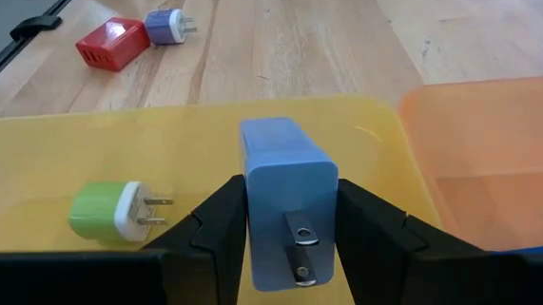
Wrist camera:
**What's the depth of the red plug block seen at <117, 42> in this frame in metres? No need to be exact.**
0.29m

**What's the depth of the light-blue plug block seen at <290, 168> in this frame in metres? No need to be exact.**
0.09m

**how long is the thing, the red plug block seen at <117, 42>
I need it in metres. No need to be exact.**
0.07m

